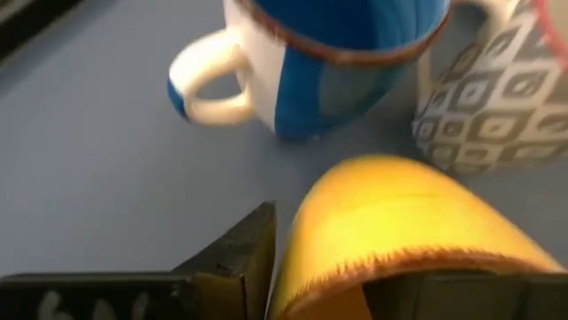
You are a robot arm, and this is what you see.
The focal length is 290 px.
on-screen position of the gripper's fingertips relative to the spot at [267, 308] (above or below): above
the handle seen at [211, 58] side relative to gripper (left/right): left
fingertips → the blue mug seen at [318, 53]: 5.7 cm
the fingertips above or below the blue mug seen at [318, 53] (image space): below
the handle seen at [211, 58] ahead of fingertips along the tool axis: 1.7 cm
